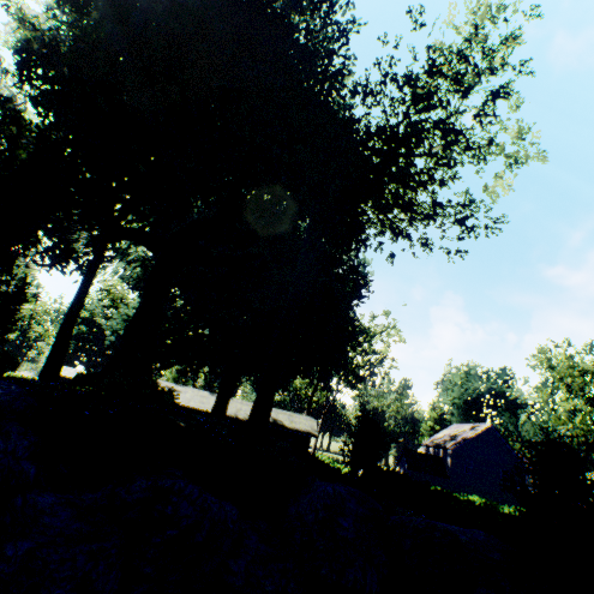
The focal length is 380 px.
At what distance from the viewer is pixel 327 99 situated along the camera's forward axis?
77.0 ft

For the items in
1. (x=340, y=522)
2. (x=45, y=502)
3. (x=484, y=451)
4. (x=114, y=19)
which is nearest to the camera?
(x=45, y=502)

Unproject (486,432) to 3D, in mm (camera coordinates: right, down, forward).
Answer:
(25980, 18471, 50982)

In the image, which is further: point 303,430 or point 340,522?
point 303,430

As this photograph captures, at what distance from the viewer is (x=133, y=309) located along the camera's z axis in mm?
38907

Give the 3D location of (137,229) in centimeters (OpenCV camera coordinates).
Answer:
(-1126, -482, 2821)

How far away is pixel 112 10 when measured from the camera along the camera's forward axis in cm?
1880

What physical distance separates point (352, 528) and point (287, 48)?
1826 centimetres

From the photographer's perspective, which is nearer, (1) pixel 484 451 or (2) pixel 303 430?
(2) pixel 303 430

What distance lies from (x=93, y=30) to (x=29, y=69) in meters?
6.42

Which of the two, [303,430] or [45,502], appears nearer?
[45,502]

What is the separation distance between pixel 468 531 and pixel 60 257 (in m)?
28.7

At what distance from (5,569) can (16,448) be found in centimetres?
260

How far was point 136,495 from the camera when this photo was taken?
324 inches

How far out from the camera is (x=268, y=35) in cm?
1673

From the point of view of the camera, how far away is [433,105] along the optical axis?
14799 millimetres

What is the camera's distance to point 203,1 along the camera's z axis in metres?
20.7

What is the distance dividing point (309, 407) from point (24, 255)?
40.9 metres

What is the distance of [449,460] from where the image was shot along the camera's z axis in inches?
1960

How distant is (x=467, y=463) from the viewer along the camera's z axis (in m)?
59.1

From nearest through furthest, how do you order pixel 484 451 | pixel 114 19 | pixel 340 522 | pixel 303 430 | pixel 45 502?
pixel 45 502 → pixel 340 522 → pixel 114 19 → pixel 303 430 → pixel 484 451

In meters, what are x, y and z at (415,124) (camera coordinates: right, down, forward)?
(4.36, -6.29, 13.54)

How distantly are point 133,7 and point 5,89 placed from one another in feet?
56.5
